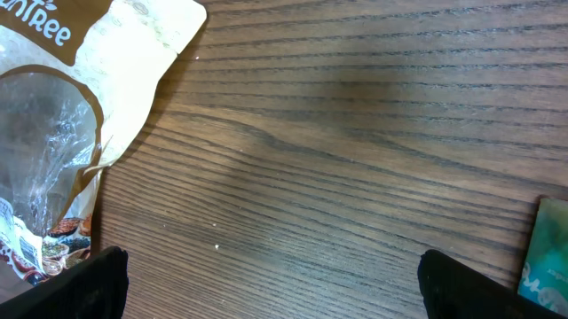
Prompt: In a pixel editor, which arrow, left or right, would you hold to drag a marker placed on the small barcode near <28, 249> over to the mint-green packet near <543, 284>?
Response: right

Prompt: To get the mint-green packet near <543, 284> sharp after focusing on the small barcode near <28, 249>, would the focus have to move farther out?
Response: no

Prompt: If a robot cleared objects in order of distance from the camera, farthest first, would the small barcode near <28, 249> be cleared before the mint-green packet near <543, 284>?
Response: yes

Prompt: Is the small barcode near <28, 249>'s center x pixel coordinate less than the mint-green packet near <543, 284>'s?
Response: yes

